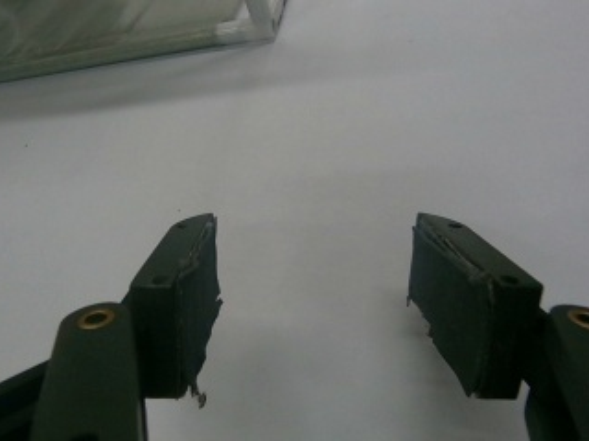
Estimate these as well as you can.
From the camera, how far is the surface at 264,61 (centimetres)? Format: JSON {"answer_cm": 21.2}
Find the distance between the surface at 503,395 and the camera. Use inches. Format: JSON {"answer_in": 2.9}
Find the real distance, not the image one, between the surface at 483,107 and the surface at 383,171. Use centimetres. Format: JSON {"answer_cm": 4.7}
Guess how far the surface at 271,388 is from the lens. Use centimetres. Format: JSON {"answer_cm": 12.0}
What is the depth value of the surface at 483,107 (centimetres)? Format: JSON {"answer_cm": 15.8}
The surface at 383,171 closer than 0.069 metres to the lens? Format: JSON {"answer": false}
